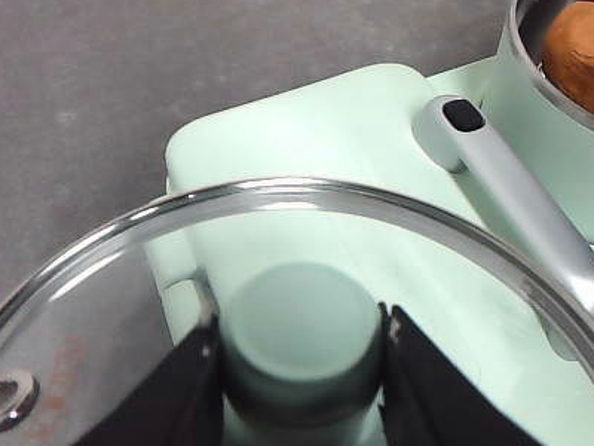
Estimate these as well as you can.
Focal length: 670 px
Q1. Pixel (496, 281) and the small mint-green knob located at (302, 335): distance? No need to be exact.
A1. 9 cm

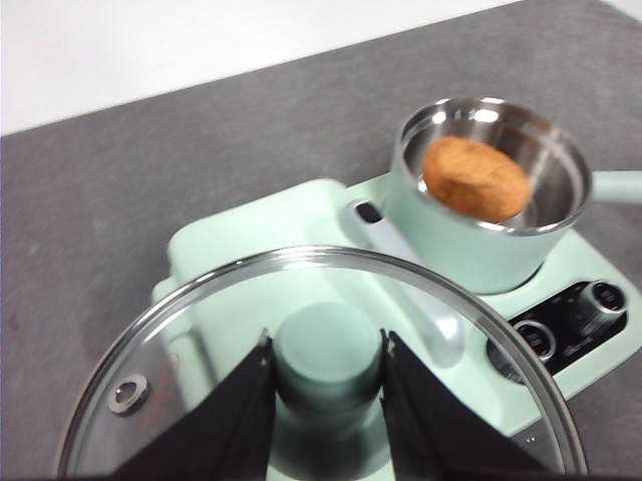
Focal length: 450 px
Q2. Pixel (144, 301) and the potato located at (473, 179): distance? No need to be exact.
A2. 32 cm

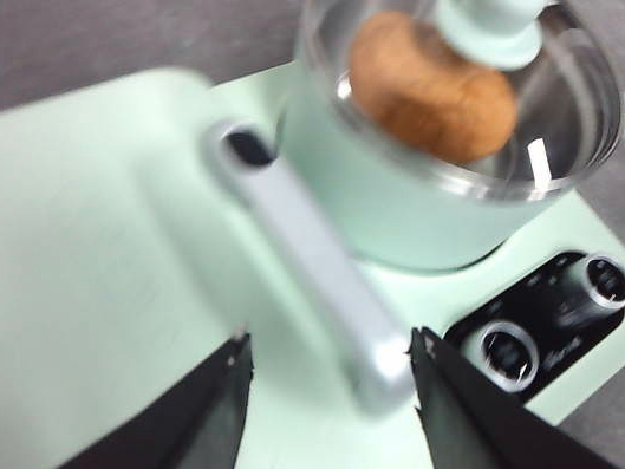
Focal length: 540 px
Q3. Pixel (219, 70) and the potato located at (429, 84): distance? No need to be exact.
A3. 20 cm

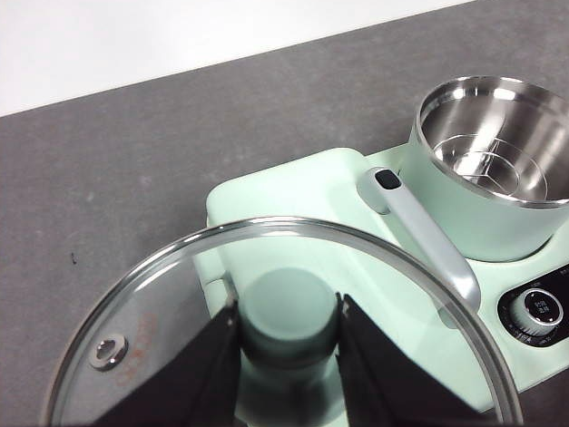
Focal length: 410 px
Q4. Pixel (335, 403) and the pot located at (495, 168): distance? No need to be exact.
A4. 37 cm

